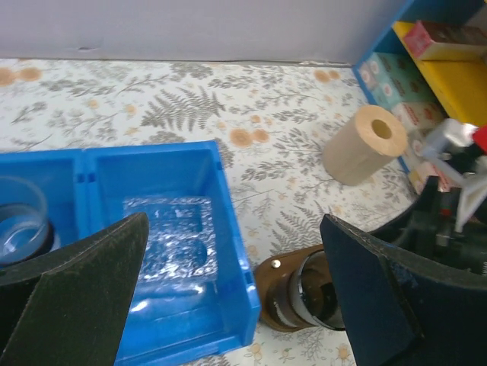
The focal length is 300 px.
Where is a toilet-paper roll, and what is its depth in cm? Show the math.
Pixel: (373, 139)
Edge pixels: (335, 179), (394, 116)
Apparent span = √((394 - 335)² + (179 - 116)²) = 86 px
Physical span ≈ 14.5 cm
Depth = focal length × physical span / apparent span = 300 × 14.5 / 86 = 50.6 cm
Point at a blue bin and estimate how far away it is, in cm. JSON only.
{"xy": [175, 328], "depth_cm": 36.9}
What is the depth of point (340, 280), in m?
0.124
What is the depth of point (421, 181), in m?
0.567
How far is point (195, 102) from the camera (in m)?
0.542
